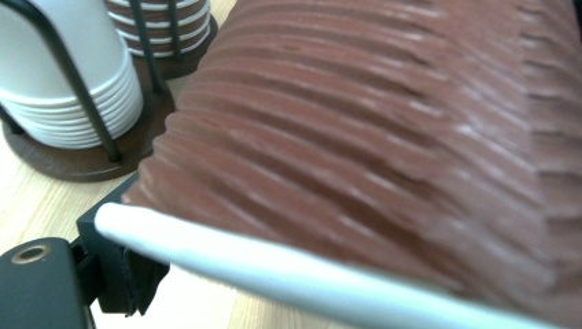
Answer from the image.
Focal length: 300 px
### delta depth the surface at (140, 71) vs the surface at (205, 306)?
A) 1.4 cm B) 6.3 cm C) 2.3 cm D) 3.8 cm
B)

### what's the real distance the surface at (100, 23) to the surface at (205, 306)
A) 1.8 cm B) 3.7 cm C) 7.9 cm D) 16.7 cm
D)

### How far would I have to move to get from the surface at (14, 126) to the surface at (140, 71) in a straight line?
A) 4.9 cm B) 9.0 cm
B)

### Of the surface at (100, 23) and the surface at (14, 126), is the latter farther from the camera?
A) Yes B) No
A)

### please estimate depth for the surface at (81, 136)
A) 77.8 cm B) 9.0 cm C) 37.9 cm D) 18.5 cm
D)

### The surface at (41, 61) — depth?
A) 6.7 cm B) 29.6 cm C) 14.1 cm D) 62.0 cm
C)

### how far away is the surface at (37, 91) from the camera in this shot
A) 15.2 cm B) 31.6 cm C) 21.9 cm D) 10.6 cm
A)

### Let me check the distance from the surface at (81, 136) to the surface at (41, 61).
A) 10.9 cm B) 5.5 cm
B)

